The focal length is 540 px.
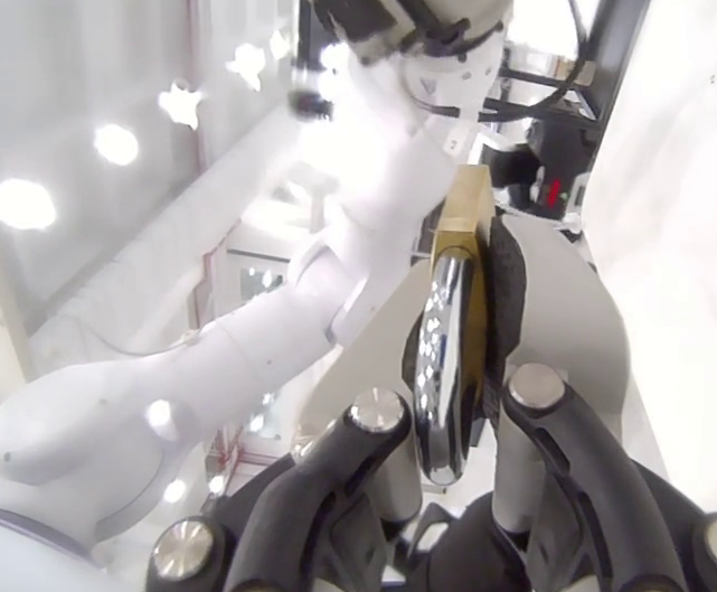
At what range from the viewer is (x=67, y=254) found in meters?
4.514

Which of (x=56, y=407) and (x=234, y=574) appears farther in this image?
(x=56, y=407)

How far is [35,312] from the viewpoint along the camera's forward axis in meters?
4.418

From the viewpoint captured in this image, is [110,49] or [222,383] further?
[110,49]

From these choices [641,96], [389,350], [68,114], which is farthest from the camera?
[68,114]

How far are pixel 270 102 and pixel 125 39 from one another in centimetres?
169.5

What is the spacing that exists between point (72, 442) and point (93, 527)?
0.069 m

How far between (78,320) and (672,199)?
4866 millimetres

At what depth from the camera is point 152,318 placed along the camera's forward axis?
503.2 cm

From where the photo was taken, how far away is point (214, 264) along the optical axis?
5.631 m

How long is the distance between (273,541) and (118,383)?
426 millimetres

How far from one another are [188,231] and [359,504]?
5.450 meters

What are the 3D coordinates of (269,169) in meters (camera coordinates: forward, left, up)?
(5.687, 0.880, 1.284)

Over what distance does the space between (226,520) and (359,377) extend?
0.029 meters

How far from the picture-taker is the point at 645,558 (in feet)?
0.199

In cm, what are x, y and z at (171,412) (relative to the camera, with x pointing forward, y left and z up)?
(47.6, 14.7, -9.2)

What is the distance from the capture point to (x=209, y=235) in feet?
17.678

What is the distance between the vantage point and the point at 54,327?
446.9 cm

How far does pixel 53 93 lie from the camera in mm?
3998

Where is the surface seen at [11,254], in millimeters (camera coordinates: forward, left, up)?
(4090, 2305, 288)

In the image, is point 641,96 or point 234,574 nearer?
point 234,574

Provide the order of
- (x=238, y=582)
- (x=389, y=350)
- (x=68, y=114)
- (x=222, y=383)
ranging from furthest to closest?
(x=68, y=114) → (x=222, y=383) → (x=389, y=350) → (x=238, y=582)

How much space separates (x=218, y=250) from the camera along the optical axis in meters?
5.616
